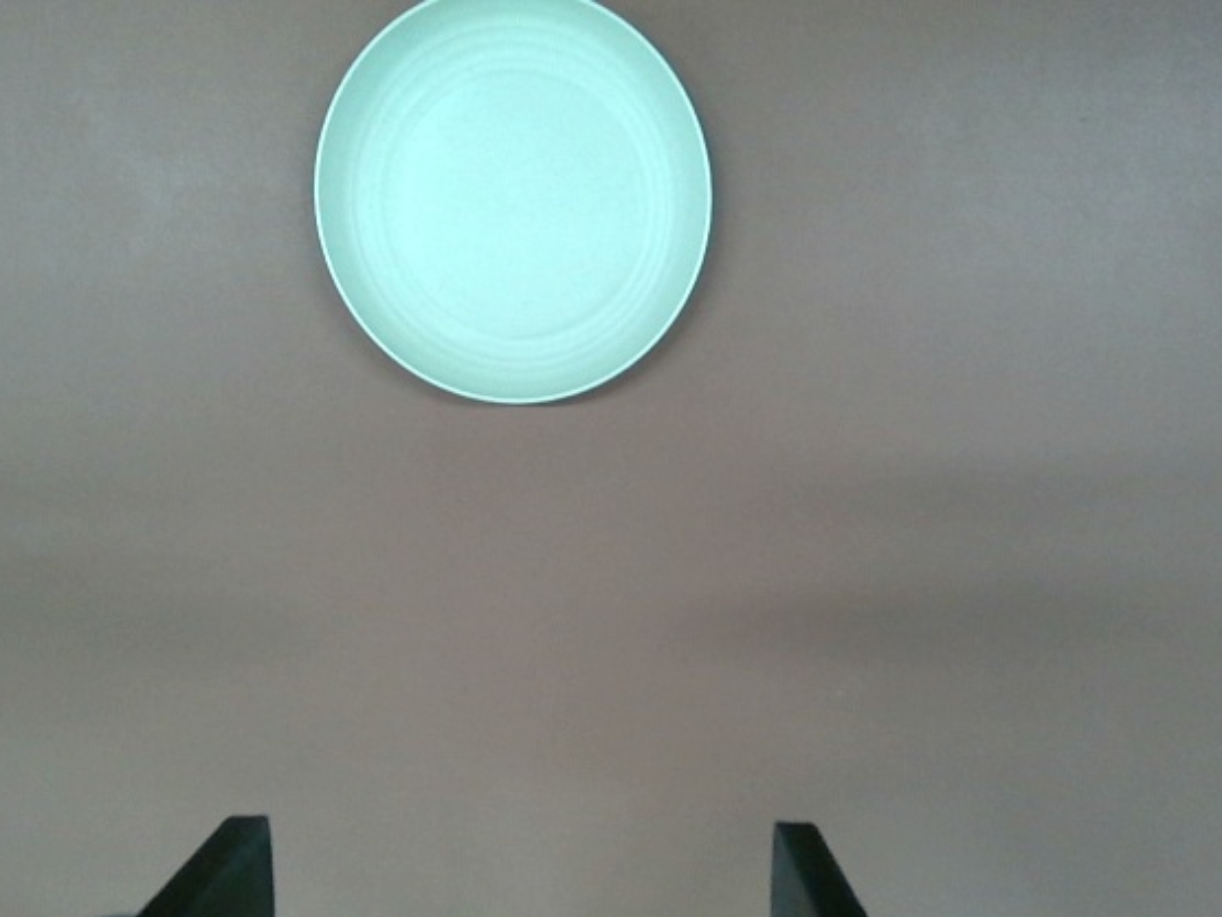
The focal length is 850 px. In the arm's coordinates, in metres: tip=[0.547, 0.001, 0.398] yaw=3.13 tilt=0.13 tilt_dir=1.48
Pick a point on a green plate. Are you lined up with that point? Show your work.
Green plate: at (517, 199)
Where the gripper would land: (569, 472)
Gap right in the image ≈ -0.028 m
Gap up in the image ≈ 0.166 m
Image right, in the arm's axes = (cos(yaw), sin(yaw)) = (cos(3.13), sin(3.13)) = (-1.000, 0.012)
Image up, in the arm's axes = (-sin(yaw), cos(yaw)) = (-0.012, -1.000)
Move = gap right × image right + gap up × image up = -0.028 × (-1.000, 0.012) + 0.166 × (-0.012, -1.000) = (0.026, -0.166) m
Goal = tip + move = (0.547, 0.001) + (0.026, -0.166) = (0.573, -0.165) m
Length of the move = √(0.026² + (-0.166)²) = 0.168 m
Lined up (within 0.02 m)? 0.168 ≥ 0.02, so no
